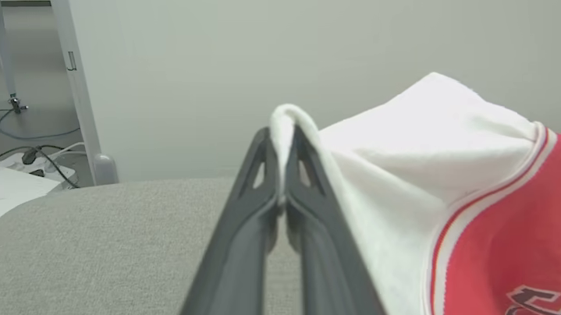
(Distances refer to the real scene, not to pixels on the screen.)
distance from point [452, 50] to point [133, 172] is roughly 597 mm
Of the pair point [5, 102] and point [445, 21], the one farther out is point [5, 102].
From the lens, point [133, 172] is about 714 mm away.
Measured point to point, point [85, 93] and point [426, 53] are 563 mm apart.
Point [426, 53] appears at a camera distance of 602 mm.
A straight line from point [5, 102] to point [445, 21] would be 1373 mm long.
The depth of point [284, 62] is 600 mm.
